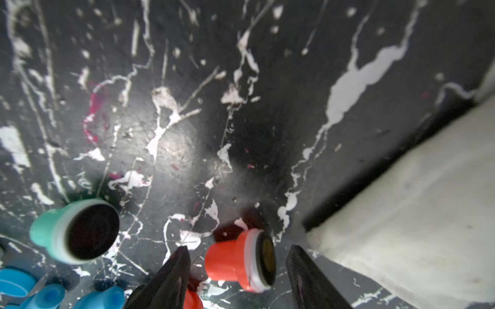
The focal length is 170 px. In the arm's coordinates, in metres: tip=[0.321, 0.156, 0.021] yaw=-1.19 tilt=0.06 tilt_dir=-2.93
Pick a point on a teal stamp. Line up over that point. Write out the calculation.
Teal stamp: at (74, 231)
Spot straight below the gripper: (241, 255)
Gap right in the picture ~ -0.070 m
Gap up in the picture ~ 0.029 m
Picture right, in the arm's axes = (cos(yaw), sin(yaw)) = (cos(-1.19), sin(-1.19)) = (0.372, -0.928)
Picture up, in the arm's axes = (-sin(yaw), cos(yaw)) = (0.928, 0.372)
Move = gap right * picture right + gap up * picture up = -0.070 * (0.372, -0.928) + 0.029 * (0.928, 0.372) = (0.001, 0.076) m
Goal = tip + move = (0.321, 0.156) + (0.001, 0.076) = (0.322, 0.232) m
Distance to move = sqrt(0.001**2 + 0.076**2) = 0.076 m
Lined up to begin with (within 0.02 m)? 0.076 >= 0.02, so no
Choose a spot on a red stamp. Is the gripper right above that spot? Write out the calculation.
Red stamp: at (236, 263)
Spot straight below the gripper: (241, 255)
Gap right in the picture ~ -0.002 m
Gap up in the picture ~ 0.013 m, ignoring height (the point only appears below the landing spot because of the viewpoint)
Picture right, in the arm's axes = (cos(yaw), sin(yaw)) = (cos(-1.19), sin(-1.19)) = (0.372, -0.928)
Picture up, in the arm's axes = (-sin(yaw), cos(yaw)) = (0.928, 0.372)
Move = gap right * picture right + gap up * picture up = -0.002 * (0.372, -0.928) + 0.013 * (0.928, 0.372) = (0.011, 0.007) m
Goal = tip + move = (0.321, 0.156) + (0.011, 0.007) = (0.332, 0.163) m
Distance to move = sqrt(0.011**2 + 0.007**2) = 0.013 m
Lined up (within 0.02 m)? 0.013 < 0.02, so yes
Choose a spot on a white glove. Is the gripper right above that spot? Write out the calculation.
White glove: at (401, 213)
Spot straight below the gripper: (241, 255)
Gap right in the picture ~ 0.076 m
Gap up in the picture ~ 0.029 m
Picture right, in the arm's axes = (cos(yaw), sin(yaw)) = (cos(-1.19), sin(-1.19)) = (0.372, -0.928)
Picture up, in the arm's axes = (-sin(yaw), cos(yaw)) = (0.928, 0.372)
Move = gap right * picture right + gap up * picture up = 0.076 * (0.372, -0.928) + 0.029 * (0.928, 0.372) = (0.055, -0.060) m
Goal = tip + move = (0.321, 0.156) + (0.055, -0.060) = (0.376, 0.096) m
Distance to move = sqrt(0.055**2 + (-0.060)**2) = 0.081 m
Lined up (within 0.02 m)? 0.081 >= 0.02, so no
